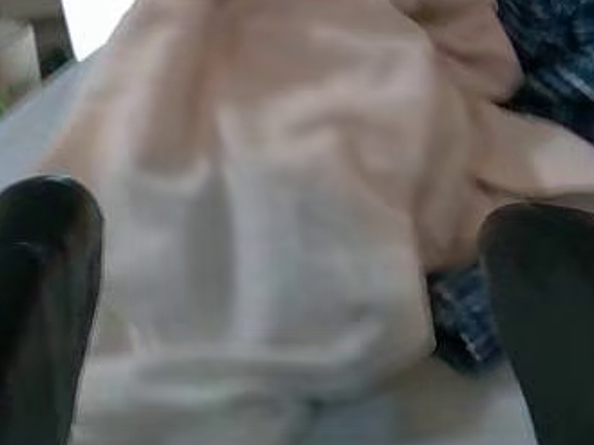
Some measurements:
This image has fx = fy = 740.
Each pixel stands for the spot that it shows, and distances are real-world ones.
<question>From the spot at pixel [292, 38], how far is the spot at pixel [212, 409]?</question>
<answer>11.6 cm</answer>
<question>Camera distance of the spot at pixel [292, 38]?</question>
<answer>23.0 cm</answer>
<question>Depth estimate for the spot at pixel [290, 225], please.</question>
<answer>19.8 cm</answer>
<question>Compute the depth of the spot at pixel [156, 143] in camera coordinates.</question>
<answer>20.8 cm</answer>
